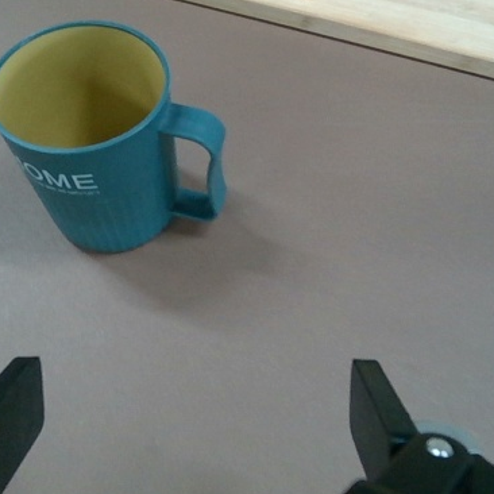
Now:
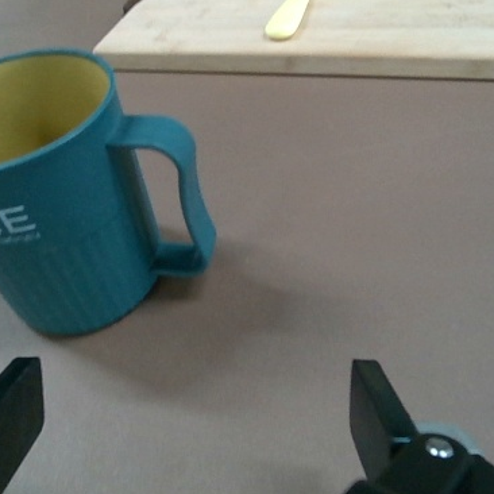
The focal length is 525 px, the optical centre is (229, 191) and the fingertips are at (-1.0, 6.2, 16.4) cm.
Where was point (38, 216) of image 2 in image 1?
[101, 181]
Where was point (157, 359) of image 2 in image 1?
[169, 281]
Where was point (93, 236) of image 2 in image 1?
[136, 194]
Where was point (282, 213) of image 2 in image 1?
[279, 173]
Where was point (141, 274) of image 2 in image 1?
[162, 215]
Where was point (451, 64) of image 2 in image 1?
[446, 54]
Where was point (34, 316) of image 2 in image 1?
[78, 238]
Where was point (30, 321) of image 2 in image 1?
[72, 238]
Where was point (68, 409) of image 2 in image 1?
[99, 309]
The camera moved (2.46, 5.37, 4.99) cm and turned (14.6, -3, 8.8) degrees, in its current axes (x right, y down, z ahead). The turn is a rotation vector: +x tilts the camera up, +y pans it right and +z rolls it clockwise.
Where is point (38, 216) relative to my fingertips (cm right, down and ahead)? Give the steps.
Match in image 1: (101, 181)
Lens distortion: small
With the camera's turn undone = (101, 181) rotated by (-14.6, 3, -8.8) degrees = (137, 334)
Shift in y = 334 - 216 = 118 px
Pixels from centre = 334 - 191 = 143 px
Depth = (focal length × move down - pixels from centre × move ahead) / shift = (525 × 5.37 - 143 × 4.99) / 118 = (2819.25 - 713.57) / 118 = 2105.68 / 118 = 17.8 cm
Right of the camera = (x - centre x) × depth / focal length = (38 - 229) × 17.8 / 525 = -6.5 cm
Down from the camera = (y - centre y) × depth / focal length = (216 - 191) × 17.8 / 525 = 0.8 cm
Offset = (right, down, depth) - fingertips = (-6.5, 0.8, 17.8) - (-1.0, 6.2, 16.4) = (-5.5, -5.4, 1.4) cm
Would the fingertips close on that exact spot? no
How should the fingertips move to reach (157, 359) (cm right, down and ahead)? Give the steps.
Match in image 1: (169, 281)
Lens distortion: small
With the camera's turn undone = (169, 281) rotated by (-14.6, 3, -8.8) degrees = (219, 434)
Shift in y = 434 - 359 = 75 px
Pixels from centre = 434 - 191 = 243 px
Depth = (focal length × move down - pixels from centre × move ahead) / shift = (525 × 5.37 - 243 × 4.99) / 75 = (2819.25 - 1212.57) / 75 = 1606.68 / 75 = 21.4 cm
Right of the camera = (x - centre x) × depth / focal length = (157 - 229) × 21.4 / 525 = -2.9 cm
Down from the camera = (y - centre y) × depth / focal length = (359 - 191) × 21.4 / 525 = 6.8 cm
Offset = (right, down, depth) - fingertips = (-2.9, 6.8, 21.4) - (-1.0, 6.2, 16.4) = (-1.9, 0.6, 5.0) cm
Would the fingertips close on that exact spot? no
